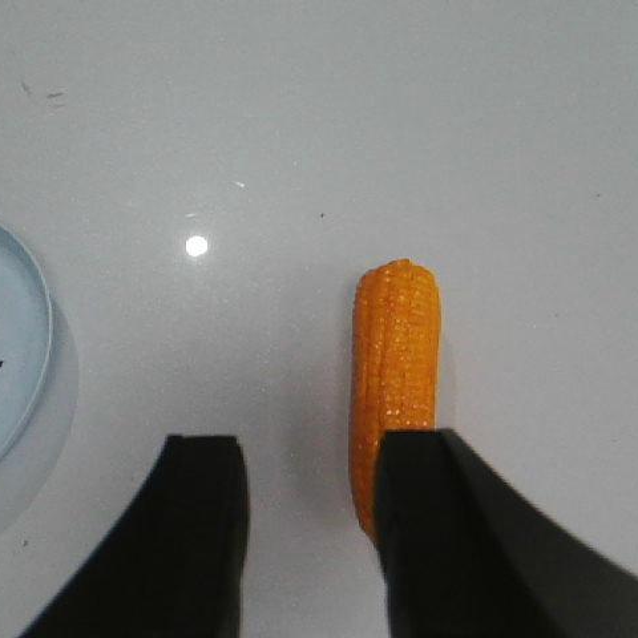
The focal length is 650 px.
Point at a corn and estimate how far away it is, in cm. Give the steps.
Pixel: (398, 299)
Opposite edges: (352, 400), (433, 402)
Span in pixels = √((433 - 352)² + (402 - 400)²) = 81 px
Actual span ≈ 3.7 cm
Depth = focal length × actual span / span in pixels = 650 × 3.7 / 81 = 29.7 cm
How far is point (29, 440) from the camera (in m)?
0.337
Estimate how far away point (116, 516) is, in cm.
31.9
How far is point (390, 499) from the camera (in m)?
0.103
